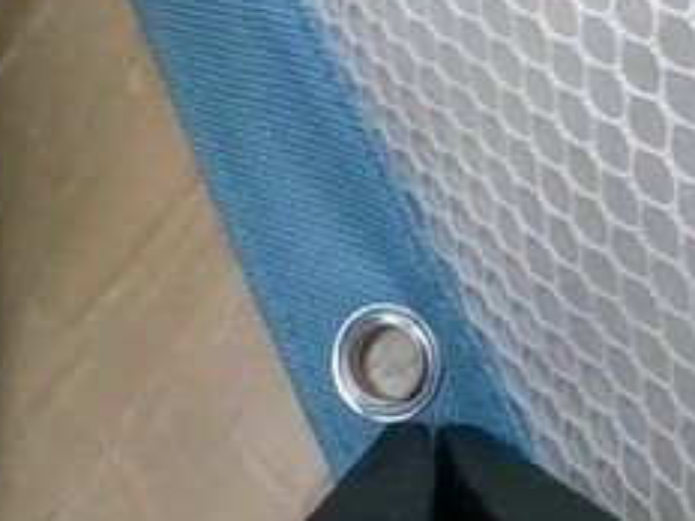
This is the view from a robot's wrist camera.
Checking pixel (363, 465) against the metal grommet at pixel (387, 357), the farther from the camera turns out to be the metal grommet at pixel (387, 357).
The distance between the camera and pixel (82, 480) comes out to 13.0 cm.
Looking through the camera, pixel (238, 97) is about 12.1 cm away.
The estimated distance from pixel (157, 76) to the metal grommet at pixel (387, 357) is 5.0 cm.
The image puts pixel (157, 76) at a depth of 13.0 cm.
